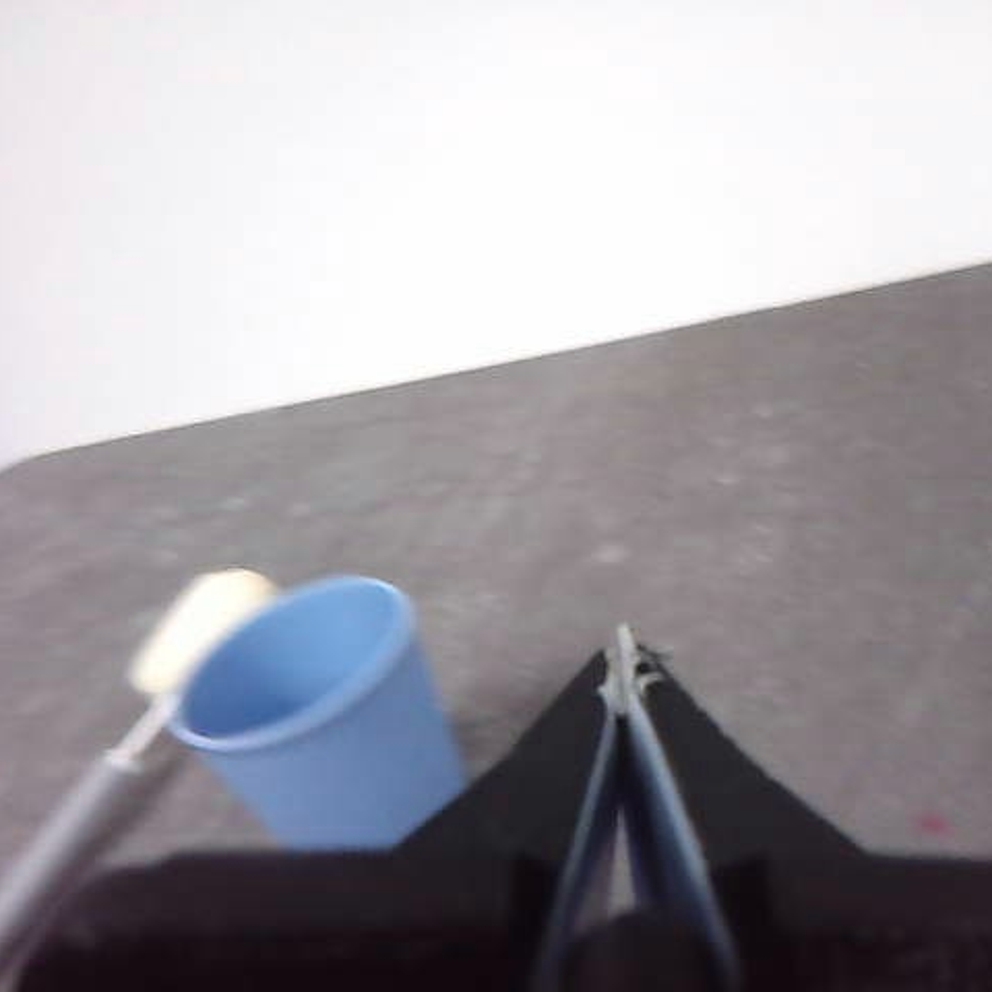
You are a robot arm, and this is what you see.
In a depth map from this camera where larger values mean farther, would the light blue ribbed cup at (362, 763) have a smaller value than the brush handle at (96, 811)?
yes
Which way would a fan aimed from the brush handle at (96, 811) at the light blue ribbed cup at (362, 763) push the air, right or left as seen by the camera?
right
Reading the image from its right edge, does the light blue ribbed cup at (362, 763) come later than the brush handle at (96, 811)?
no
